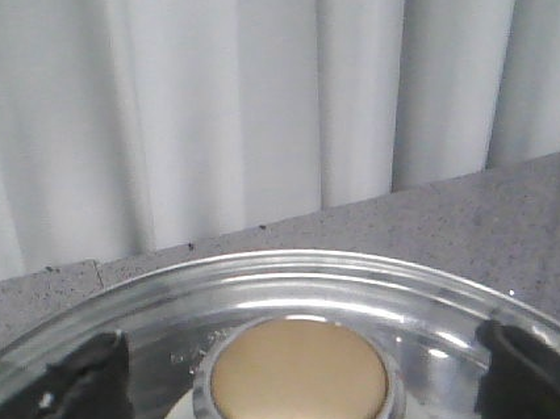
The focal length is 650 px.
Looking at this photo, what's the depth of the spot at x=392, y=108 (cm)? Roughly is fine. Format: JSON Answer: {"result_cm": 56}
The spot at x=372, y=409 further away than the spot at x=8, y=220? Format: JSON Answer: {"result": false}
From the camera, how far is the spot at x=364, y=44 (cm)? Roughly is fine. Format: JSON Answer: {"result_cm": 52}
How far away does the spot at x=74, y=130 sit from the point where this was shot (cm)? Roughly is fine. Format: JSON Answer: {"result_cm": 47}
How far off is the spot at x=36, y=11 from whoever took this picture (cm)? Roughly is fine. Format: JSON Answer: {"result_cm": 42}
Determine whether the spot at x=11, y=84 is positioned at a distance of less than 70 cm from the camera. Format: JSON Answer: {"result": true}
